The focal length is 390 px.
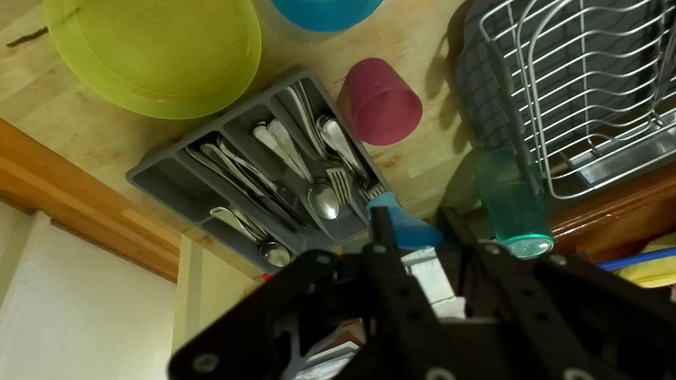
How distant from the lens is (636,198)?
557 mm

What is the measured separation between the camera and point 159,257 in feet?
6.787

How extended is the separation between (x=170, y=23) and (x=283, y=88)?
0.124m

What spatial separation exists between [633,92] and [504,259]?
53.1cm

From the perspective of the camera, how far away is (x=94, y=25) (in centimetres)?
36.8

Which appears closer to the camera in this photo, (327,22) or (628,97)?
(327,22)

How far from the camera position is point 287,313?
0.097m

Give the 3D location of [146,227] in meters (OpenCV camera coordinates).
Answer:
(-0.944, 0.174, 1.884)

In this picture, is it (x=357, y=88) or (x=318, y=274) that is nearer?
(x=318, y=274)

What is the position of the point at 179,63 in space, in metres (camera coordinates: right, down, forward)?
(-0.170, -0.136, 0.410)

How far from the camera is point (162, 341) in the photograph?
78.80 inches

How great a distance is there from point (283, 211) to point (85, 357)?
5.231 ft

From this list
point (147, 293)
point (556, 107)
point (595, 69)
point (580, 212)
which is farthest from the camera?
point (147, 293)

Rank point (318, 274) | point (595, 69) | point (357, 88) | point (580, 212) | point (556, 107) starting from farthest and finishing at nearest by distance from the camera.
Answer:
point (580, 212)
point (556, 107)
point (595, 69)
point (357, 88)
point (318, 274)

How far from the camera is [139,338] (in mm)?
1896

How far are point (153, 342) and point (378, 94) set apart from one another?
2023 millimetres

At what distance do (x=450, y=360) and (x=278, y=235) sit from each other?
0.537 m

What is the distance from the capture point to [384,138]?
17.27 inches

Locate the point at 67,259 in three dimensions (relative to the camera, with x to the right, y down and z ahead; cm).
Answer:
(-122.3, 30.4, 173.7)

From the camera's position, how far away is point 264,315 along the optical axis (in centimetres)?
9.4

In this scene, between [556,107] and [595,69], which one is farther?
[556,107]

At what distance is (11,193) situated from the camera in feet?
5.218

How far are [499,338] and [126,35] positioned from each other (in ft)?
1.395
